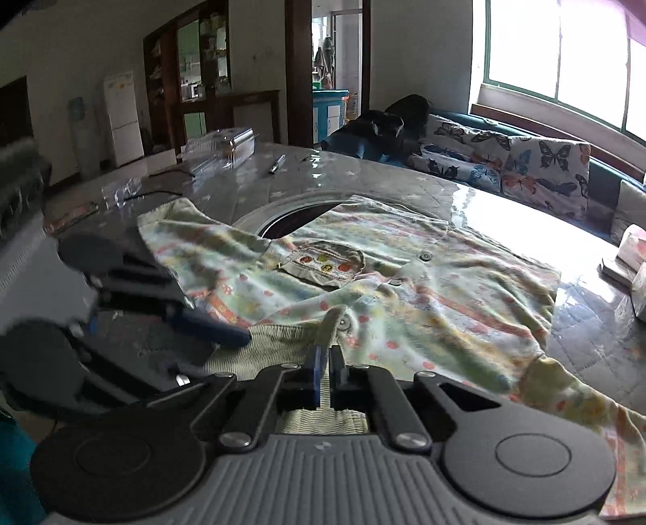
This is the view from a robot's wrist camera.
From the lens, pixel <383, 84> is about 191 cm away.
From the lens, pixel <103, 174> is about 336 cm away.
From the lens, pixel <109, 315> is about 26 cm away.
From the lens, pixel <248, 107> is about 264 cm away.
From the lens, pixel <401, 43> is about 163 cm away.
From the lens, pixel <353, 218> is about 43 cm away.
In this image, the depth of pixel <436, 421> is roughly 7 cm.
